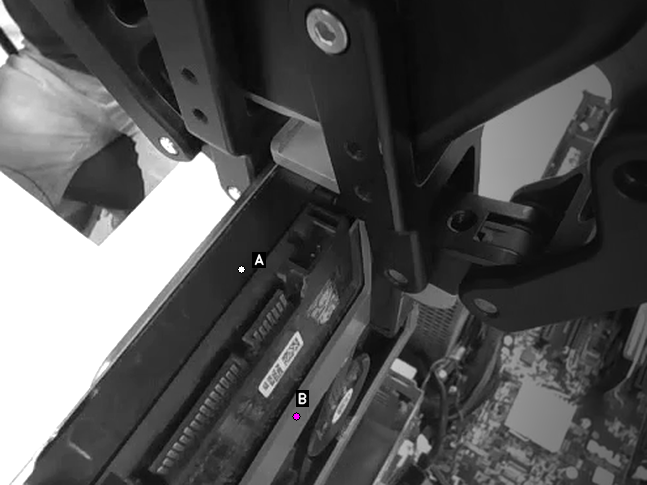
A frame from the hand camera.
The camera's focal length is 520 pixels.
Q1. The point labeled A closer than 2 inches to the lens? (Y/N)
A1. N.

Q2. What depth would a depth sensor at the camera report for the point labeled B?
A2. About 4.9 inches.

